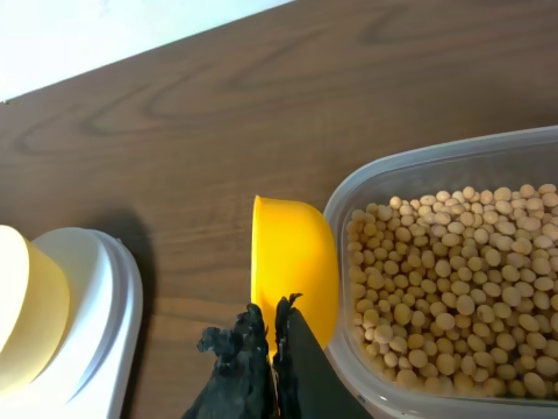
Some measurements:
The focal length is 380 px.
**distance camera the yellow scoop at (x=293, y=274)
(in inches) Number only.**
4.8

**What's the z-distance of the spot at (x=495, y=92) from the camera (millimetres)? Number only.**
270

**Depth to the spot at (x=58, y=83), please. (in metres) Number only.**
0.506

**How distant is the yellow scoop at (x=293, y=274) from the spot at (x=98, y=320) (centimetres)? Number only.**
18.3

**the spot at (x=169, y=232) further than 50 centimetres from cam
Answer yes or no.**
no

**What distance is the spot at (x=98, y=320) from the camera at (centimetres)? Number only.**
24.4

